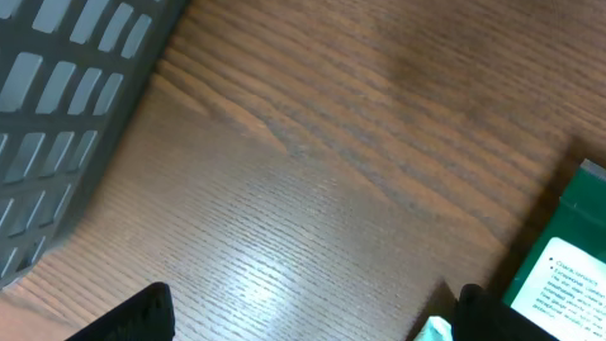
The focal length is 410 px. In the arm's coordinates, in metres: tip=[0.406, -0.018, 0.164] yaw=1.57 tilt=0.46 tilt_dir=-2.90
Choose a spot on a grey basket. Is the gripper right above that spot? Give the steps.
Grey basket: pixel (41, 10)
Where the gripper would land: (340, 211)
Gap right in the image ≈ -0.109 m
Gap up in the image ≈ 0.090 m
Image right, in the arm's axes = (cos(yaw), sin(yaw)) = (cos(1.57), sin(1.57)) = (0.001, 1.000)
Image up, in the arm's axes = (-sin(yaw), cos(yaw)) = (-1.000, 0.001)
Move = gap right × image right + gap up × image up = -0.109 × (0.001, 1.000) + 0.090 × (-1.000, 0.001) = (-0.090, -0.109) m
Goal = tip + move = (0.406, -0.018) + (-0.090, -0.109) = (0.316, -0.127) m
Distance to move = √((-0.090)² + (-0.109)²) = 0.141 m
Lined up (within 0.02 m)? 0.141 ≥ 0.02, so no
